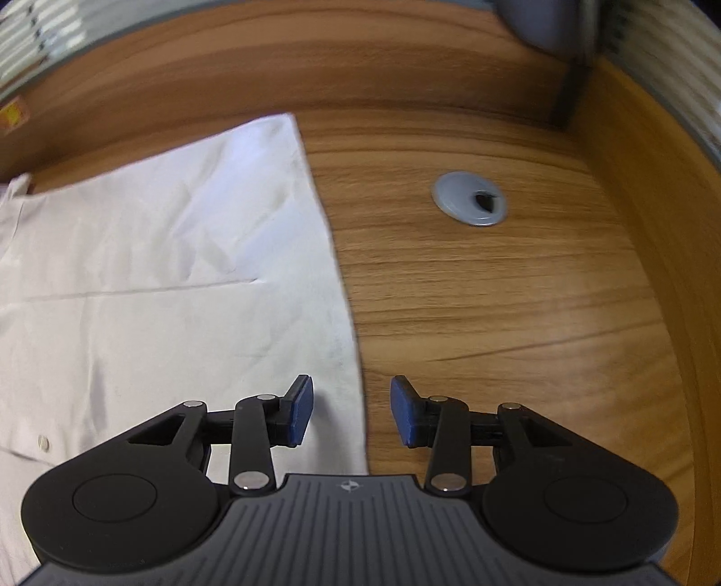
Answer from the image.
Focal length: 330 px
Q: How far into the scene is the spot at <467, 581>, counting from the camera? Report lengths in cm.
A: 3.4 centimetres.
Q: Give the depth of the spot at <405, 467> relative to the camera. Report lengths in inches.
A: 6.6 inches.
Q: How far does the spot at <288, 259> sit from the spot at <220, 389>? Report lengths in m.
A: 0.092 metres.
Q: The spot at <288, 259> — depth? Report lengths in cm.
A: 21.4 centimetres.
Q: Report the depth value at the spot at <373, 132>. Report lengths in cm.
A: 30.0 centimetres.
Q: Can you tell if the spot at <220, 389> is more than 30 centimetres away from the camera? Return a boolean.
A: False
